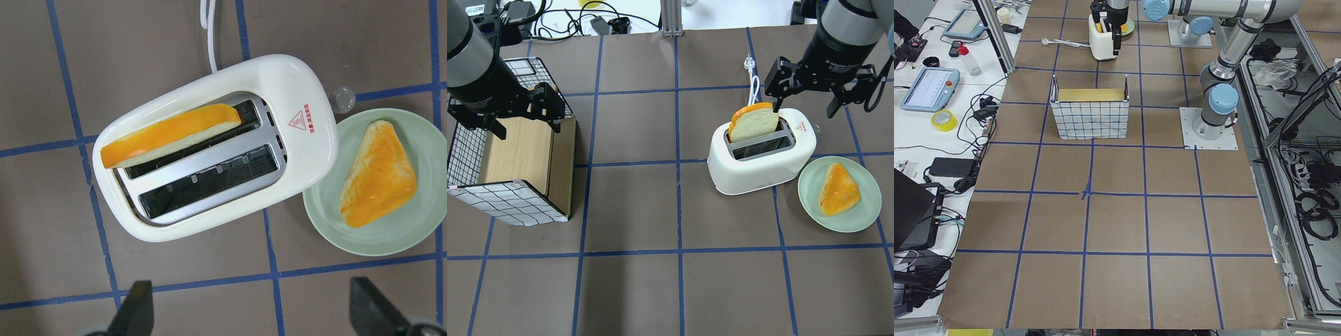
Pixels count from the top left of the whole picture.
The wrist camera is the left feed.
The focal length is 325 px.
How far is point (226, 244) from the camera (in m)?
0.478
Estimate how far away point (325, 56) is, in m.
0.419
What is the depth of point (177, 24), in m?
0.419
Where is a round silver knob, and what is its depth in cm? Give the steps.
Location: (342, 99)
Edges: (342, 86), (342, 114)
Apparent size = 114 − 86 = 28 px
Physical size ≈ 2.5 cm
Distance = focal length × physical size / apparent size = 325 × 2.5 / 28 = 29.0 cm
